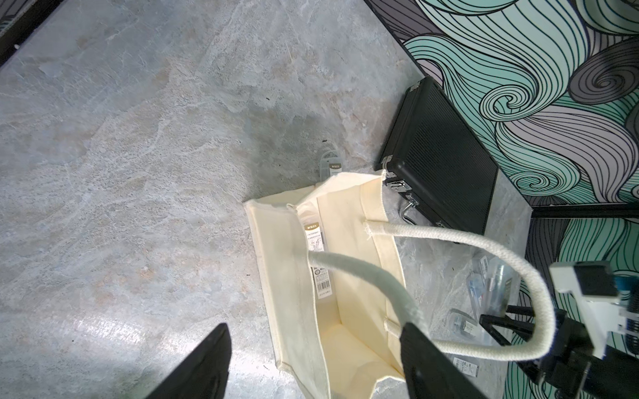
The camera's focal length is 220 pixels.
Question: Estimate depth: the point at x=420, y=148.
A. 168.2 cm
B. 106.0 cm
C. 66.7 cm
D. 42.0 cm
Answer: D. 42.0 cm

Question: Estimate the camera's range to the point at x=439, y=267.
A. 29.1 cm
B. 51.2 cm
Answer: B. 51.2 cm

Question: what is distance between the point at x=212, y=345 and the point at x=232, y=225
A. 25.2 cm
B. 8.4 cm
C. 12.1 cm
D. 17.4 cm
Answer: A. 25.2 cm

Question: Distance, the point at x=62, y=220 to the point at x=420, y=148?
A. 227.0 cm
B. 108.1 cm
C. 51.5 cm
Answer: C. 51.5 cm

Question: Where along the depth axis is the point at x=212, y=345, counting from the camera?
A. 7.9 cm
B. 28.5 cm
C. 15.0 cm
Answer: A. 7.9 cm

